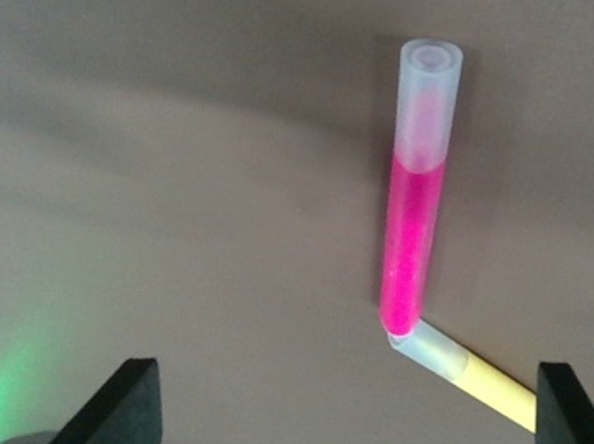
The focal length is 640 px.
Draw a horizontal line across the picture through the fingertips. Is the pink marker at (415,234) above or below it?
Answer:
above
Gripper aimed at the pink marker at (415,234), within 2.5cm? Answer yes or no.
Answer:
no
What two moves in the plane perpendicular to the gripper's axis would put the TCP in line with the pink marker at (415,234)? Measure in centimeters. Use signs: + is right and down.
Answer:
(1.9, -3.5)
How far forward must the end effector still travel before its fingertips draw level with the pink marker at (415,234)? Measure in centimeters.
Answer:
4.3
